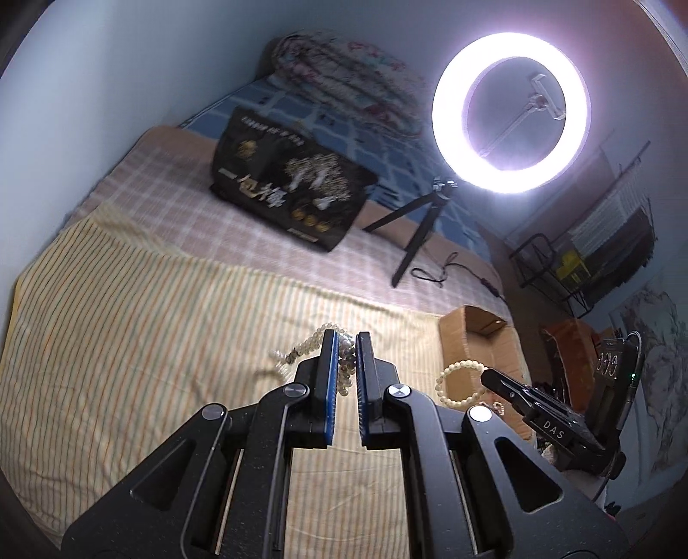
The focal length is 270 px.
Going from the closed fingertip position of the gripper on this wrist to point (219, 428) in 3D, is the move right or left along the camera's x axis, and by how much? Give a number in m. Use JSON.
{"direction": "left", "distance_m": 0.035}

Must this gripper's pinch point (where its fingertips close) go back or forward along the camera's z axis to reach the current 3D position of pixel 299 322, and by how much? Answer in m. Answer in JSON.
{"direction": "forward", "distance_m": 0.200}

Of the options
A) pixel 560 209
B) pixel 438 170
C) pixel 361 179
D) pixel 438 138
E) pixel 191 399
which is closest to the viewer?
pixel 191 399

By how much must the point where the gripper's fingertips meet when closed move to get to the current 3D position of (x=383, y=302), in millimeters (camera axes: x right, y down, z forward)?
(63, 14, 297)

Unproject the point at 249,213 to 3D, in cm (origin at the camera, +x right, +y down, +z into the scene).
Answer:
(-15.1, -9.3, 39.4)

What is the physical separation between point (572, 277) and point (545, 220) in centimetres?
58.3

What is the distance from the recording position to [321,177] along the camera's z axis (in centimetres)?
35.7

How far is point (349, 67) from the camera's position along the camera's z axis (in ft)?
2.61

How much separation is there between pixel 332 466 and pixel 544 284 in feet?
9.00

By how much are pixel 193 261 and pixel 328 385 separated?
0.940 feet

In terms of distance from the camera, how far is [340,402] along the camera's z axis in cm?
29.3

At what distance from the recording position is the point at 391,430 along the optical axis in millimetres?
69

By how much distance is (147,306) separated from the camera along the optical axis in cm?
23.6

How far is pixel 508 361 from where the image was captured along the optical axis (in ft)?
1.45

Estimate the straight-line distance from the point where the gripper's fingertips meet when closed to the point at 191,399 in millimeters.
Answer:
199

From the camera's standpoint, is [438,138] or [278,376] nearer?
[278,376]

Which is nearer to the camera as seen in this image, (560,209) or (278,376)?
(278,376)

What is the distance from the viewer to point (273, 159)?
34.3 centimetres

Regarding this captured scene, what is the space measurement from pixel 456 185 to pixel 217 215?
1.222 ft

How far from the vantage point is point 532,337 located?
4.620 feet

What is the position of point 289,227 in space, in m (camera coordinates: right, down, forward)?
(-0.085, -0.068, 0.399)

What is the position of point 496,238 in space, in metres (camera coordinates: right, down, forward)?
(1.335, -0.289, 2.048)

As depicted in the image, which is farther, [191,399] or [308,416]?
[191,399]

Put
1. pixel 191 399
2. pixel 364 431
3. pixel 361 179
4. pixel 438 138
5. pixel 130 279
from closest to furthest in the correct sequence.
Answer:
1. pixel 364 431
2. pixel 191 399
3. pixel 130 279
4. pixel 438 138
5. pixel 361 179

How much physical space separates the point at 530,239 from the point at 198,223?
7.417 ft

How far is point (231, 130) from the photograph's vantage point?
31.7 centimetres

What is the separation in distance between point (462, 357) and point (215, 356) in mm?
341
